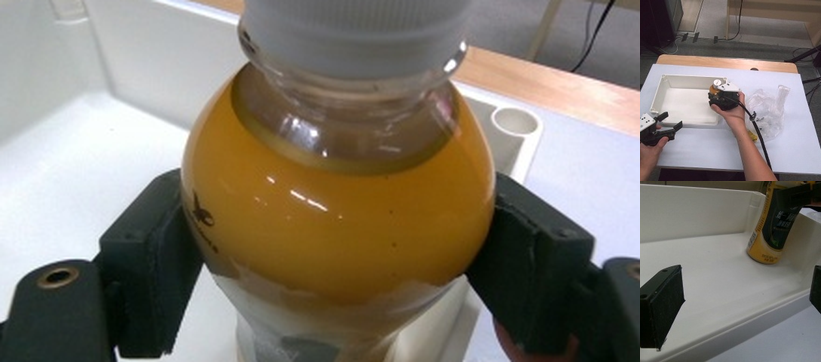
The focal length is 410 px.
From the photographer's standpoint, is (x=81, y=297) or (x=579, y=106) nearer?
(x=81, y=297)

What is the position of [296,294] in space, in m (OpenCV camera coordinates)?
(-0.004, 0.018, 0.065)

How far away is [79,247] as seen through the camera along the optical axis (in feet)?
0.690

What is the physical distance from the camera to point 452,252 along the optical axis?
2.70 inches

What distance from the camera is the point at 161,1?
0.731 ft

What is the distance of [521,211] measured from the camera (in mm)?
80

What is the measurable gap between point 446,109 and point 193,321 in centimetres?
15.9

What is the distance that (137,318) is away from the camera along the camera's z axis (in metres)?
0.071

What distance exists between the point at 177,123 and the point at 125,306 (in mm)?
222

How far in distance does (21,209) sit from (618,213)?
336 mm

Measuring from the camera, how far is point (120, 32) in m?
0.254

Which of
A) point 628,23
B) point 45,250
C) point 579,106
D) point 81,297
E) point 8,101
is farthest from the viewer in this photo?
point 628,23

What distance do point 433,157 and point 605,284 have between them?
34 mm

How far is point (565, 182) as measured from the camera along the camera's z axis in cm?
24.3

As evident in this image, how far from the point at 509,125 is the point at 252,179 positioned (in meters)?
0.128

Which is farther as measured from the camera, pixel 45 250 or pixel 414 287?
pixel 45 250

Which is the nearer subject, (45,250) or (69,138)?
(45,250)

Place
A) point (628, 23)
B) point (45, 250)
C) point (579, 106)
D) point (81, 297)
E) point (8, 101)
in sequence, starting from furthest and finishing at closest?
point (628, 23) → point (579, 106) → point (8, 101) → point (45, 250) → point (81, 297)

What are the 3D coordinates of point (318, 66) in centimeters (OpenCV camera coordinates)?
(0.0, -1.6, 5.6)

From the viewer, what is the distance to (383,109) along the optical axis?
61 millimetres

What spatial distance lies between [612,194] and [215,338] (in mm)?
230

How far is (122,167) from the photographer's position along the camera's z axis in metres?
0.249

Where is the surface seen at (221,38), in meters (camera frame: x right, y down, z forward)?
(-0.053, -0.076, 0.213)
